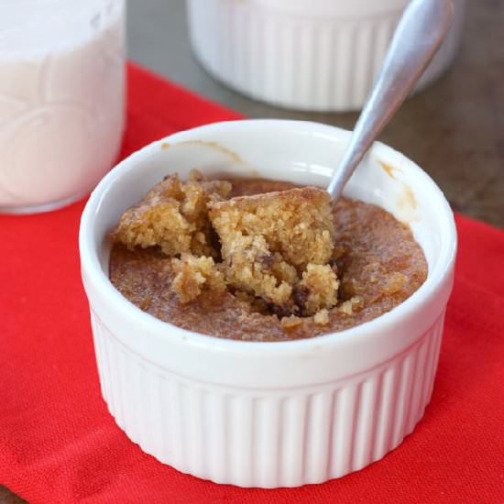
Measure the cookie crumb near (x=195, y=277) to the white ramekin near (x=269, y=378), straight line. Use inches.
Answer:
~1.4 in
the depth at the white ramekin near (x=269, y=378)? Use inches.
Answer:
About 13.3 in from the camera.
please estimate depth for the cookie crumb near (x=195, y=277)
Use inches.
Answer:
14.1 in from the camera.
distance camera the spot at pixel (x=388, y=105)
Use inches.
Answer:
Depth: 15.9 in.
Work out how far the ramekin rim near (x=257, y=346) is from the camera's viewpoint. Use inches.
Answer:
The camera is 13.1 in from the ramekin rim near (x=257, y=346).
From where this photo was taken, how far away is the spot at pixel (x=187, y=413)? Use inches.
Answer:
Depth: 13.8 in.
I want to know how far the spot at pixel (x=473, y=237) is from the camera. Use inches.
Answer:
Estimated at 17.6 in.
